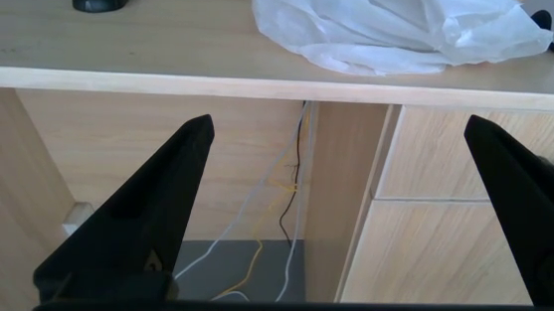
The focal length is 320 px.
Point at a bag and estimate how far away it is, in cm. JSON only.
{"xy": [388, 13], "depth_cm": 26.7}
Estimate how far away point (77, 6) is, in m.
0.36
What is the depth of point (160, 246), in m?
0.08
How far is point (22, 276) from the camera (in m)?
0.83
